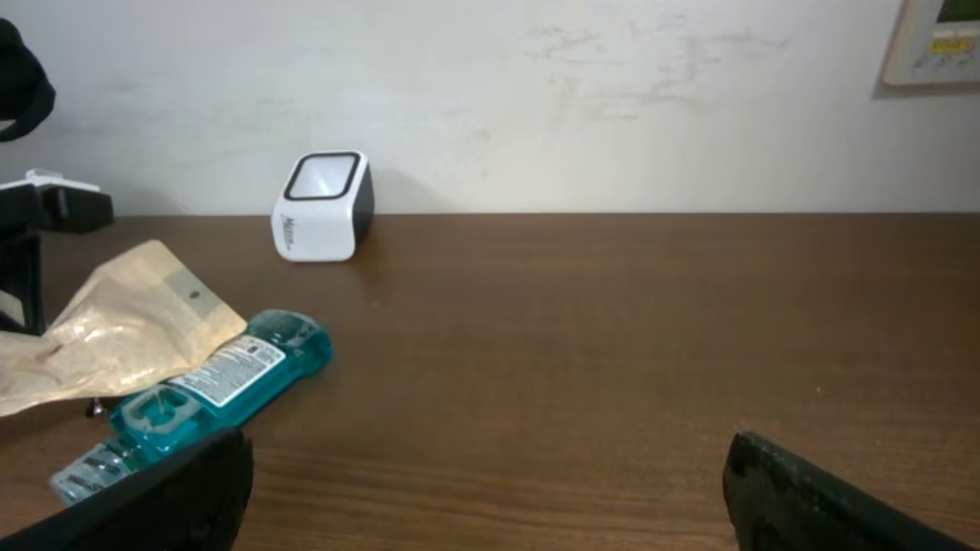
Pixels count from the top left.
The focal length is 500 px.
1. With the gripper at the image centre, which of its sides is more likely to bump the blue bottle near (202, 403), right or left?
left
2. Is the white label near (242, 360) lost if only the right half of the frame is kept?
yes
